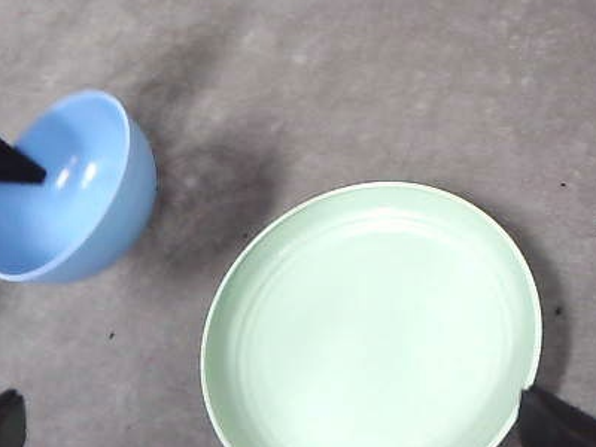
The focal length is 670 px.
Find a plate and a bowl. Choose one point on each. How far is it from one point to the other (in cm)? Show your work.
Plate: pixel (373, 338), depth ~ 39.7 cm
Bowl: pixel (66, 191), depth ~ 50.5 cm
Difference across the image ~ 23.5 cm
Depth difference = 50.5 - 39.7 = 10.8 cm
Straight-line distance = sqrt(difference across the image**2 + depth difference**2) = sqrt(23.5**2 + 10.8**2) = 25.9 cm
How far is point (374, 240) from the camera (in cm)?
42.6
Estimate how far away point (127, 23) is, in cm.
68.0
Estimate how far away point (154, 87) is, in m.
0.610
